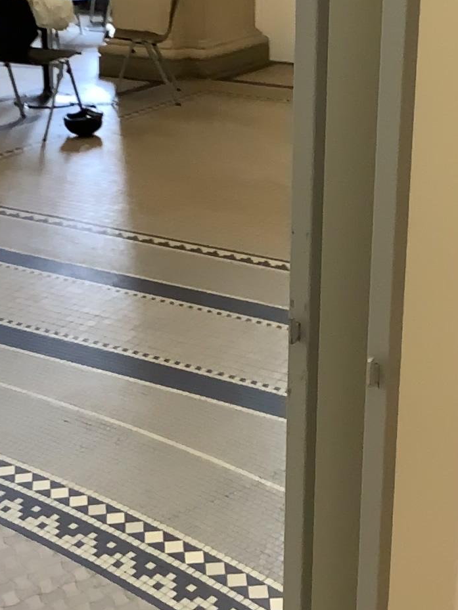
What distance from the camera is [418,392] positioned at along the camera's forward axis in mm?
1082

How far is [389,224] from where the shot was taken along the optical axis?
938mm

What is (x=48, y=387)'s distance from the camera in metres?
3.26

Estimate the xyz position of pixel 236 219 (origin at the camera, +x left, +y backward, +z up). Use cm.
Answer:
(-3, -466, 38)

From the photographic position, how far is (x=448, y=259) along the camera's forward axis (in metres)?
1.06

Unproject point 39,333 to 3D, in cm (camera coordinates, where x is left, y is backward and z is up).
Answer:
(64, -362, -9)

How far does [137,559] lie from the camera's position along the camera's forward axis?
2474mm

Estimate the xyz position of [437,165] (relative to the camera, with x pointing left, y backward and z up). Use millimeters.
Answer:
(-199, -984, 132)

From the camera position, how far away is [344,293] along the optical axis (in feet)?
3.77

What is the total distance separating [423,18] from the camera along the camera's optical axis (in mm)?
880

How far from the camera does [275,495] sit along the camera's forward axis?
270cm

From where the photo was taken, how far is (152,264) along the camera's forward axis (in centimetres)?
420
